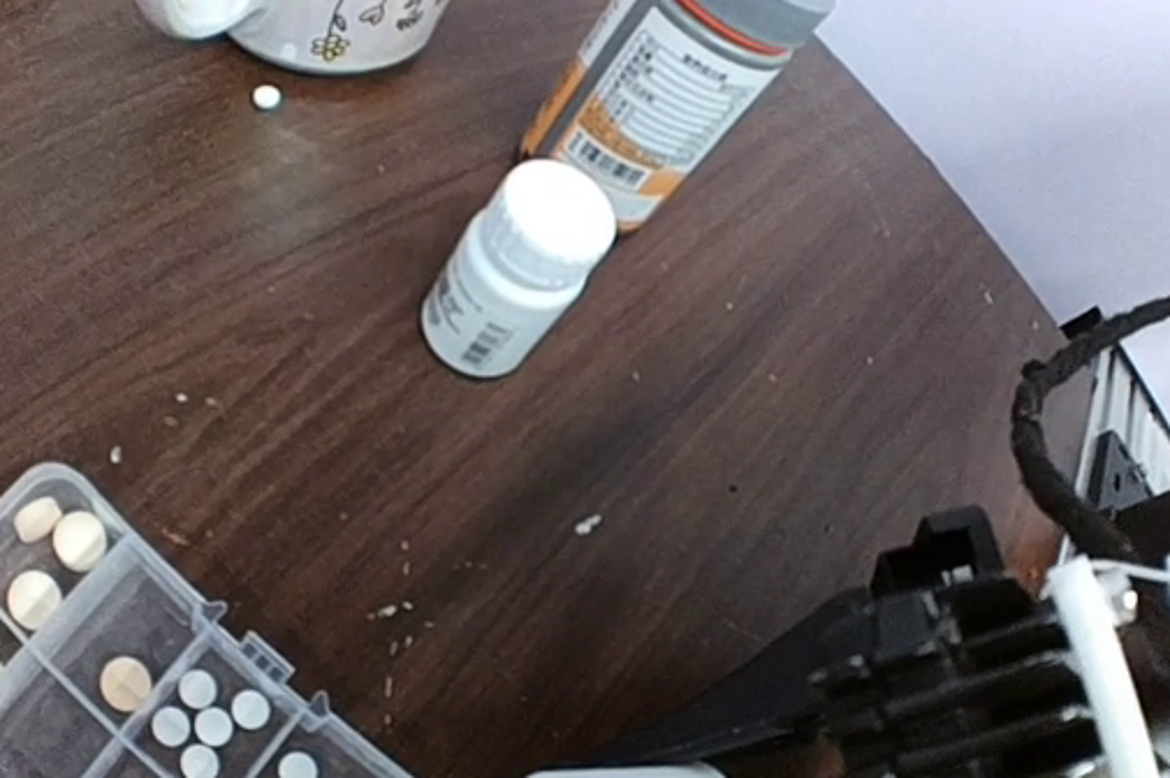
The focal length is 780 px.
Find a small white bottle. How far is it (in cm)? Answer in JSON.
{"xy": [531, 246], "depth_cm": 16.9}
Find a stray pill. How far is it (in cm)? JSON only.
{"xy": [79, 540], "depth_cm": 13.2}
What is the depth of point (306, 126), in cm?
20.6
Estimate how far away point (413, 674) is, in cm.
17.1
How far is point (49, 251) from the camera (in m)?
0.149
